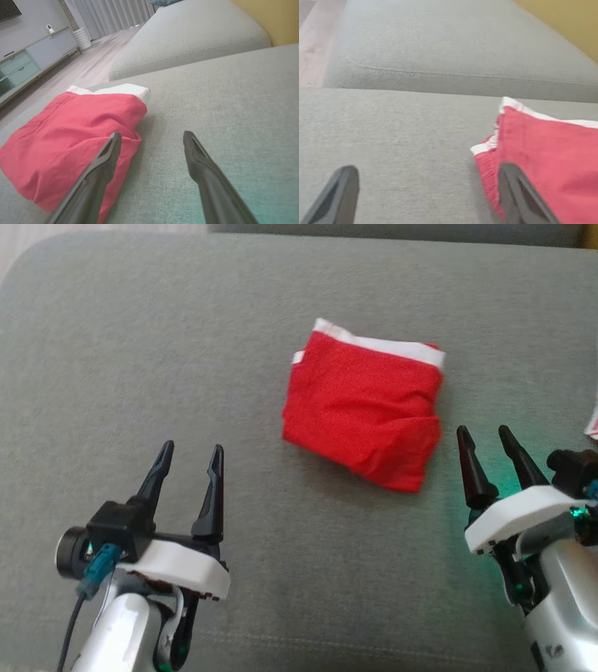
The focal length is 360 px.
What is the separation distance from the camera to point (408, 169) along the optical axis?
0.944ft

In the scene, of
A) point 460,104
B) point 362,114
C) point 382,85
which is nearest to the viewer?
point 362,114

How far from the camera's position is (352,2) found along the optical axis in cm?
96.9

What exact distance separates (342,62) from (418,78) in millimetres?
142

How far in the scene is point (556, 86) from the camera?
66.8cm

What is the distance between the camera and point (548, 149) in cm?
25.4

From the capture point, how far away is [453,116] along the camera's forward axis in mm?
393

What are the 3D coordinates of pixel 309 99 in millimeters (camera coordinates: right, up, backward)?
(-157, 14, -394)

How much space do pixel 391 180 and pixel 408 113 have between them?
12.4 centimetres

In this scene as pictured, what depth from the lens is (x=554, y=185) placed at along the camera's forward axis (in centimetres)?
22.5

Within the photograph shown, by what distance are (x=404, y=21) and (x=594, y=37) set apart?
1.459 ft

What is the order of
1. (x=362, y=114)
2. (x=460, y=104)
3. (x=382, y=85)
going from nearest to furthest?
(x=362, y=114) < (x=460, y=104) < (x=382, y=85)

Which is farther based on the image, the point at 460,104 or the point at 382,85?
the point at 382,85

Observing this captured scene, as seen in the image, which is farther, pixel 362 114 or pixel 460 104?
pixel 460 104

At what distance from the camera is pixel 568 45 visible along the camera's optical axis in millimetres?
825

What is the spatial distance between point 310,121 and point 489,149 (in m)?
0.18

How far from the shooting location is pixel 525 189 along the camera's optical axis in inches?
3.59

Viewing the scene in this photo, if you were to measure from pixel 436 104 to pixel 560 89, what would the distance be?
0.33m

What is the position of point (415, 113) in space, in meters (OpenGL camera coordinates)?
(-0.037, -0.002, -0.388)

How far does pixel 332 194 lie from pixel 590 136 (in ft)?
0.75

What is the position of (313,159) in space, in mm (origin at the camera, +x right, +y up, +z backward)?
(-111, -39, -284)

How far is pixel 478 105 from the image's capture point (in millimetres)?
437
